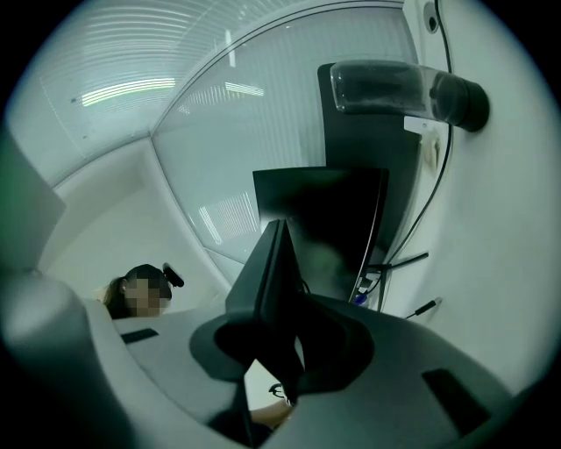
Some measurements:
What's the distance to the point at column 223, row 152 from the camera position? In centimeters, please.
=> 51.6 centimeters.
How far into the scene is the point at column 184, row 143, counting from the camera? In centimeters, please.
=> 57.9 centimeters.
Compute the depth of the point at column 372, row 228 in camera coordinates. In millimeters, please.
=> 275 millimeters.
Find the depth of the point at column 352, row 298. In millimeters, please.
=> 387 millimeters.
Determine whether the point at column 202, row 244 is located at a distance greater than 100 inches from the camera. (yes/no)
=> No.
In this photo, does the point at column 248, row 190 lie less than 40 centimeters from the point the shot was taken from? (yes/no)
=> No.
